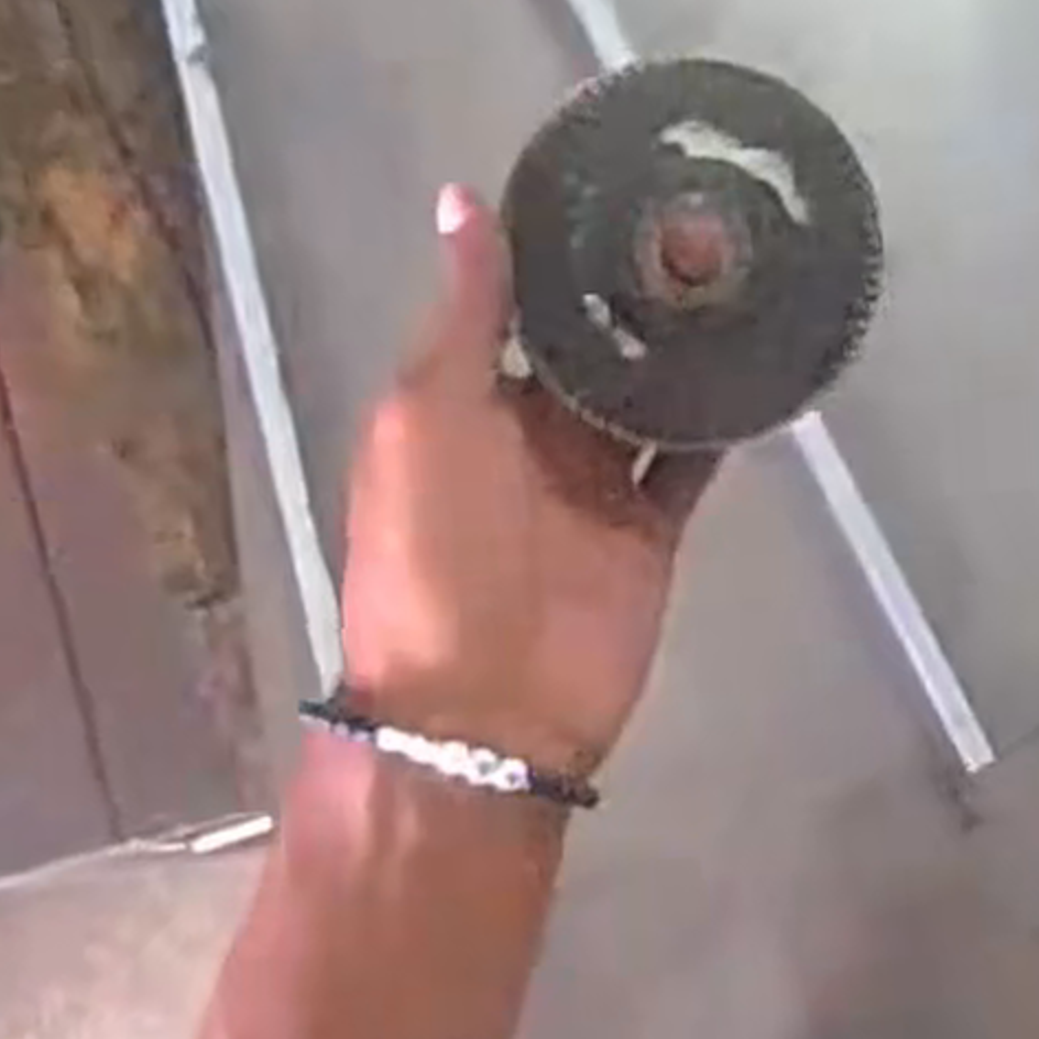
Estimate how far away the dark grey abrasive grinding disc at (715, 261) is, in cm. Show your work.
Edge pixels: (690, 57), (690, 460)
Real span ~ 9.9 cm
Span in the image = 460 - 57 = 403 px
Focal length ~ 1730 px
Distance = focal length * real span / span in the image = 1730 * 9.9 / 403 = 42.5 cm
